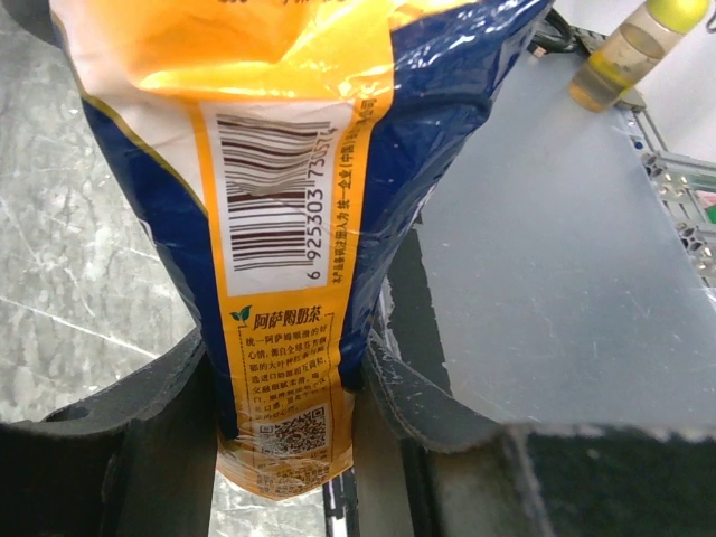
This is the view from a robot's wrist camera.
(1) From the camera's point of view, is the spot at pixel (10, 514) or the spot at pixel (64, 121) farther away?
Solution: That's the spot at pixel (64, 121).
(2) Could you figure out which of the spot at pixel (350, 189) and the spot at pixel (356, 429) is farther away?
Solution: It would be the spot at pixel (356, 429).
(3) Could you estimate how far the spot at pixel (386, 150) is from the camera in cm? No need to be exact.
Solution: Around 7 centimetres.
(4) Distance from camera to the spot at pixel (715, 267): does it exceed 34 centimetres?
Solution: yes
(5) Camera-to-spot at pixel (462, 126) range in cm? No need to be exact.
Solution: 7 centimetres.
